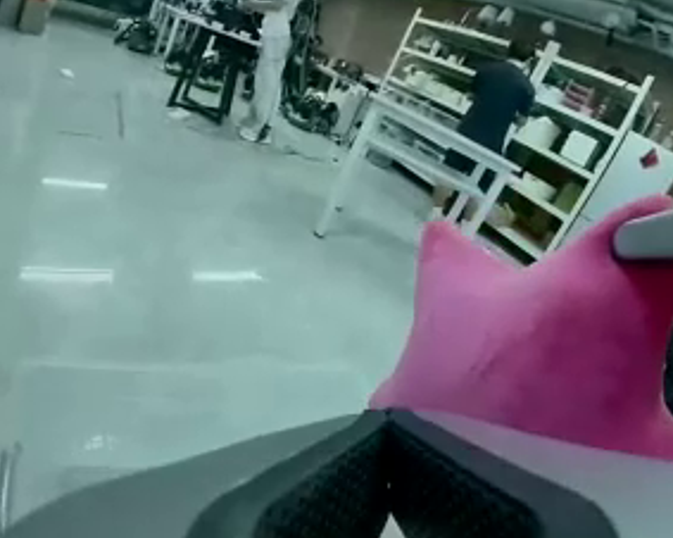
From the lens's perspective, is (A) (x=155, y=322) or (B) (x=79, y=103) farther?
(B) (x=79, y=103)

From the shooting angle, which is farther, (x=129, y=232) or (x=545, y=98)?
(x=545, y=98)

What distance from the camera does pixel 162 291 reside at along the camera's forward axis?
1.135m

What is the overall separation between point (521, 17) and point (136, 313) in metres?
4.683

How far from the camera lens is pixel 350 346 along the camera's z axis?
128.9 centimetres

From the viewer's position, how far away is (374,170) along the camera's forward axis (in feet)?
12.445

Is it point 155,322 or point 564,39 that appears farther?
point 564,39

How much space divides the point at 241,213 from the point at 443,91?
9.810 feet

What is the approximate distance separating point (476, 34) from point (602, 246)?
4.072 metres

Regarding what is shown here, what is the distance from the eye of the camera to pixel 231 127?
2.986 m

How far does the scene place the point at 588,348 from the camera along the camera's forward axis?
172 mm

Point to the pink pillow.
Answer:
(545, 341)

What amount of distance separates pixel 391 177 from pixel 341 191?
2.208 metres

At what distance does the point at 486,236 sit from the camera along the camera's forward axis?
128.97 inches

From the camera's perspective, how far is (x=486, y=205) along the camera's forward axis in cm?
165.0

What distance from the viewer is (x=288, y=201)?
7.027 ft

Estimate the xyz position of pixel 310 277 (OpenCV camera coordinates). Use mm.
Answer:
(-113, 37, 1561)

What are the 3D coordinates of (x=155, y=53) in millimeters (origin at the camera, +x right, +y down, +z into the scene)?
(-2821, -3156, 4651)
